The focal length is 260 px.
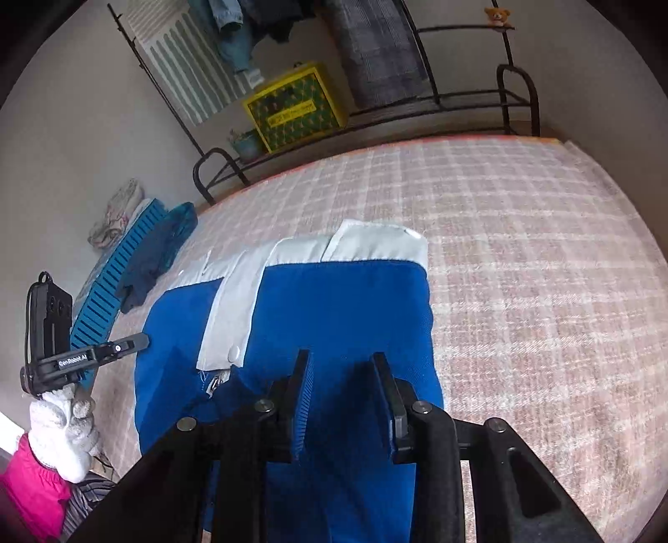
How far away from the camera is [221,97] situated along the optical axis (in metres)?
0.76

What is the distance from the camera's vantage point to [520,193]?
0.24m

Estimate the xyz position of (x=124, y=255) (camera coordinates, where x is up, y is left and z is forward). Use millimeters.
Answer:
(277, 1648, 1484)

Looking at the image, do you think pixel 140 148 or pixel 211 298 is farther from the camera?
pixel 140 148

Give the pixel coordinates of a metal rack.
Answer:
(375, 109)

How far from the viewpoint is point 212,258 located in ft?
1.33

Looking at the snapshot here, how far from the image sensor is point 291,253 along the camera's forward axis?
0.705ft

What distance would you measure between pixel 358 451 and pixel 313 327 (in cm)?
8.5

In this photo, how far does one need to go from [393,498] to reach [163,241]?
1.982ft

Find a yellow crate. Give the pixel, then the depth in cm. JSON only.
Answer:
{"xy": [296, 104], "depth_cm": 73.9}

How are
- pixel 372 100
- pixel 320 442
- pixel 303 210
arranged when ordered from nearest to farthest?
pixel 320 442
pixel 303 210
pixel 372 100

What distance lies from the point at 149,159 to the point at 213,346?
6.879 ft

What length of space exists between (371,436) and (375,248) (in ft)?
0.43

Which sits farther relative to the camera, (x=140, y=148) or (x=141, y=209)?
(x=141, y=209)

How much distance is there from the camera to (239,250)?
37.4 cm

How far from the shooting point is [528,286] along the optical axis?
17.8 centimetres

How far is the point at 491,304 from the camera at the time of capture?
184 millimetres

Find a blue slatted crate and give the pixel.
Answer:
(112, 284)

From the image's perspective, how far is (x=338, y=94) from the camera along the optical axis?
785mm

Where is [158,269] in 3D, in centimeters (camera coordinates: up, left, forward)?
(4.6, 38.7, 46.3)
